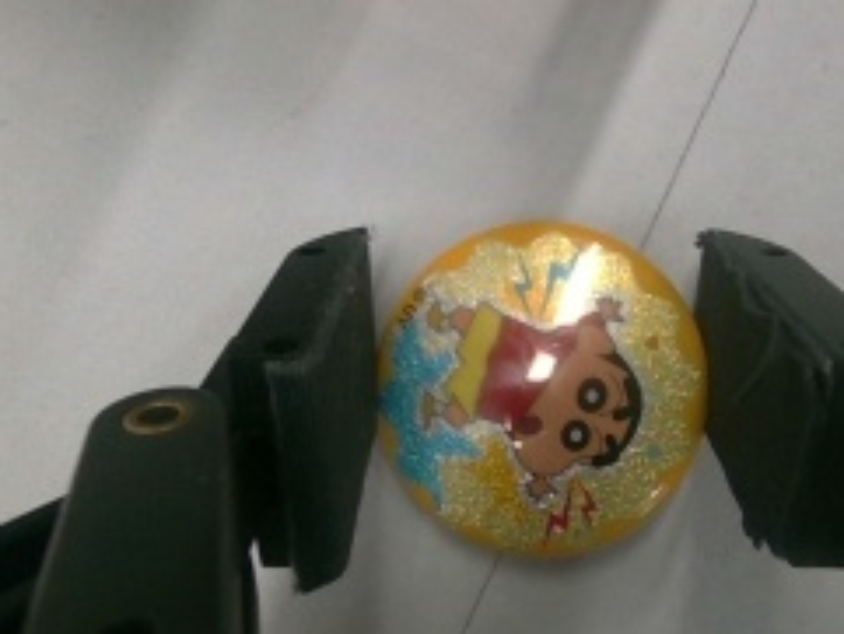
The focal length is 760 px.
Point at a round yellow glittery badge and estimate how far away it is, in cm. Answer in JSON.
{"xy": [541, 355], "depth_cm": 9.1}
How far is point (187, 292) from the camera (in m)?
0.107
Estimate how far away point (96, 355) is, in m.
0.106
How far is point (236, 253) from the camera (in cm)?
10.8
